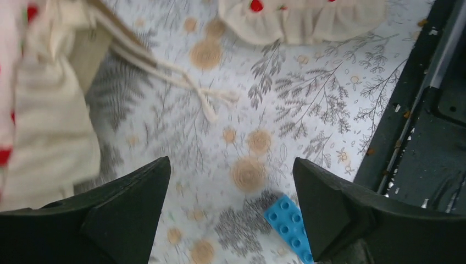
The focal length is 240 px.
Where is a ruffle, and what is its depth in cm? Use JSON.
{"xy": [326, 20], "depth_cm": 28.2}
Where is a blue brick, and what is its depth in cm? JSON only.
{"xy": [283, 216], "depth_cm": 23.2}
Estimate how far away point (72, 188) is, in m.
0.243
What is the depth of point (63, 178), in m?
0.221
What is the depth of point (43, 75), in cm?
19.4
